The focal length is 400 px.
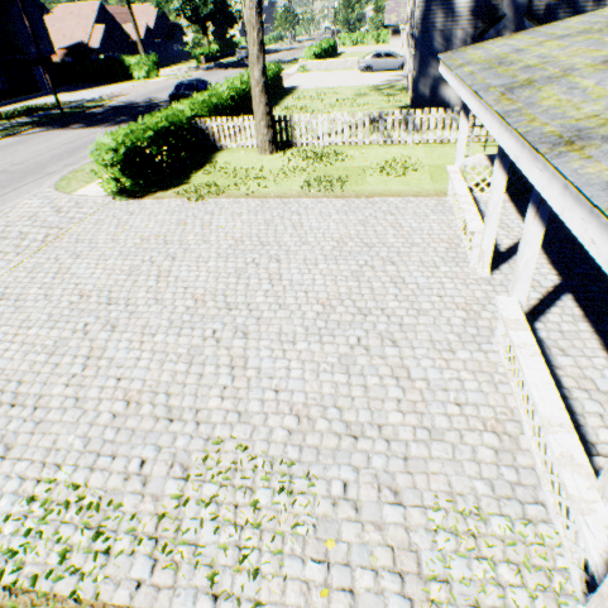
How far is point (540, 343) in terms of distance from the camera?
624 cm

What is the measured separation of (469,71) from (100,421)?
26.3 feet

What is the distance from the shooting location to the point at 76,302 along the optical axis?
325 inches

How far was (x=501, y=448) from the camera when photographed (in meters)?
4.90

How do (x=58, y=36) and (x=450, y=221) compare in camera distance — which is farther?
(x=58, y=36)

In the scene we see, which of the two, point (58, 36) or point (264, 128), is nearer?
point (264, 128)

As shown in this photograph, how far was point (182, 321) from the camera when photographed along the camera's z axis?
24.4ft

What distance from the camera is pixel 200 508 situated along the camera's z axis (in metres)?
4.65

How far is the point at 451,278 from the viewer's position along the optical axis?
25.8 ft

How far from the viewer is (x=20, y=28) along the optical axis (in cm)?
3636

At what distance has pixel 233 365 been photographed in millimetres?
6419

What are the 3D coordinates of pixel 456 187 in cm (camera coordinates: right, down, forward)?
(354, -270, 912)

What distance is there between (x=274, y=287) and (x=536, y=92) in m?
5.31

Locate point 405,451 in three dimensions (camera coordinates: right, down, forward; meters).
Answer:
(1.23, 1.77, 4.98)

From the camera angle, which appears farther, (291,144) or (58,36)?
(58,36)

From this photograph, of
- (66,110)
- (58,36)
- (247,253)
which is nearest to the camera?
(247,253)

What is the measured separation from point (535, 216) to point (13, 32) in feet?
161

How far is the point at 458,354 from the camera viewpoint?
6.20 meters

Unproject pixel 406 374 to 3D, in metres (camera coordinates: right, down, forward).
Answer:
(1.51, 1.02, 5.96)

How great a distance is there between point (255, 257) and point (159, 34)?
224ft

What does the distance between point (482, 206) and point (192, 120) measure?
12.0 m

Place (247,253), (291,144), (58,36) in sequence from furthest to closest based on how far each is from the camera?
(58,36), (291,144), (247,253)

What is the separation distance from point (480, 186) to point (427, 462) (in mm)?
8449
